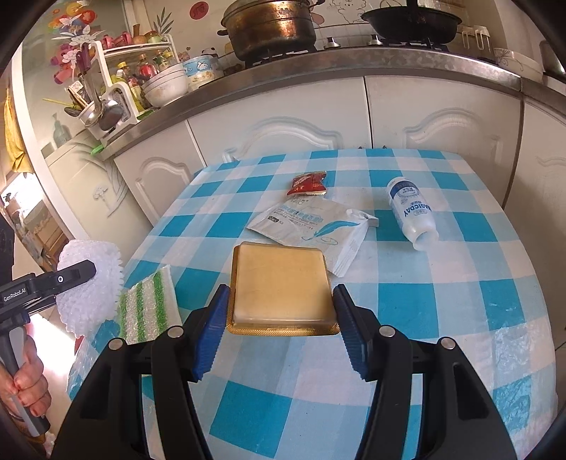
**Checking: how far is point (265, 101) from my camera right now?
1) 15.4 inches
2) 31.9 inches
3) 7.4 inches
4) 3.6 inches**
1

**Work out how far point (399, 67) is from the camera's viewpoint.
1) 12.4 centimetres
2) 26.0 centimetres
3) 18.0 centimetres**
2

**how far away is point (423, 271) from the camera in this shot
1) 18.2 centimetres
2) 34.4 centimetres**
1

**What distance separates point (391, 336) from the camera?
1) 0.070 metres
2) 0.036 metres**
1

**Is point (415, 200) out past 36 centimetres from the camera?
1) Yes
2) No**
2

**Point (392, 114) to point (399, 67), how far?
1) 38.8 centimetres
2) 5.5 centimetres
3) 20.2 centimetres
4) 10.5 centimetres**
4

